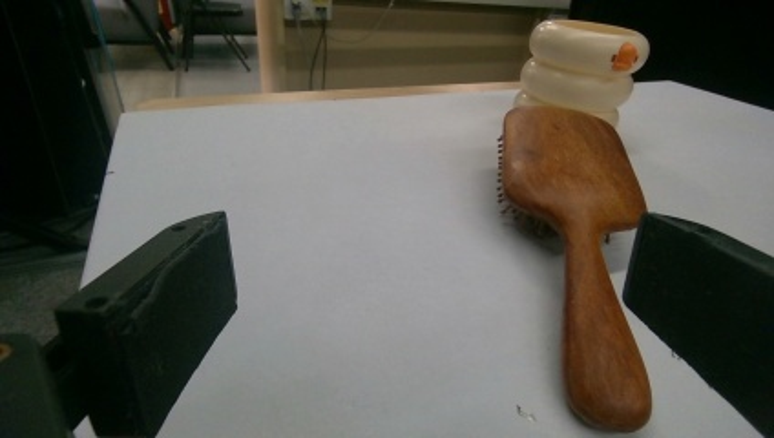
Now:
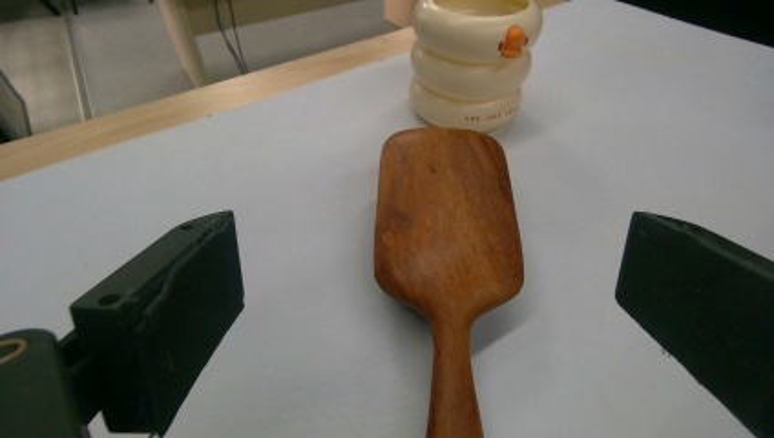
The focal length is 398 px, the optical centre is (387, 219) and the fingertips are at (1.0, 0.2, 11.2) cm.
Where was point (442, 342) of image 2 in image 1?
[575, 238]
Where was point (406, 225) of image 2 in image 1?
[535, 157]
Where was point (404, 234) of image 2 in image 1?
[534, 163]
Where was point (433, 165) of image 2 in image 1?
[556, 124]
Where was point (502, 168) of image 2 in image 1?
[618, 140]
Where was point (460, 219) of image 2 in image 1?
[586, 160]
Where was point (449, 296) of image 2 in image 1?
[581, 206]
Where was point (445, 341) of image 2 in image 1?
[579, 238]
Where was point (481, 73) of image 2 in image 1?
[588, 84]
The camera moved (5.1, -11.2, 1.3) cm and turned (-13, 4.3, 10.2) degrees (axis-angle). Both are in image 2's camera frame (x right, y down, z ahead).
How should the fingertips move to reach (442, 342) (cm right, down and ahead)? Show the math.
In image 1: (575, 238)
Lens distortion: small
With the camera's turn undone = (575, 238) rotated by (13, -4.3, -10.2) degrees = (536, 117)
Shift in y = 117 − 342 = -225 px
Pixels from centre = 117 − 219 = -102 px
Depth = (focal length × move down − pixels from centre × move ahead) / shift = (398 × (-11.2) − (-102) × 1.3) / (-225) = (-4457.6 − (-132.6)) / (-225) = -4325 / (-225) = 19.2 cm
Right of the camera = (x − centre x) × depth / focal length = (442 − 387) × 19.2 / 398 = 2.7 cm
Down from the camera = (y − centre y) × depth / focal length = (342 − 219) × 19.2 / 398 = 5.9 cm
From the fingertips = (right, down, depth) − fingertips = (2.7, 5.9, 19.2) − (1.0, 0.2, 11.2) = (1.7, 5.7, 8.0) cm
Is that point where the fingertips would close? no
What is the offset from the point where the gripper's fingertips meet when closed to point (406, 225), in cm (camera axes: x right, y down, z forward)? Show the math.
In image 1: (535, 157)
Lens distortion: small
With the camera's turn undone = (535, 157) rotated by (13, -4.3, -10.2) degrees = (489, 38)
Shift in y = 38 − 225 = -187 px
Pixels from centre = 38 − 219 = -181 px
Depth = (focal length × move down − pixels from centre × move ahead) / shift = (398 × (-11.2) − (-181) × 1.3) / (-187) = (-4457.6 − (-235.3)) / (-187) = -4222.3 / (-187) = 22.6 cm
Right of the camera = (x − centre x) × depth / focal length = (406 − 387) × 22.6 / 398 = 1.1 cm
Down from the camera = (y − centre y) × depth / focal length = (225 − 219) × 22.6 / 398 = 0.3 cm
From the fingertips = (right, down, depth) − fingertips = (1.1, 0.3, 22.6) − (1.0, 0.2, 11.2) = (0.1, 0.1, 11.4) cm
Is that point where the fingertips would close? no
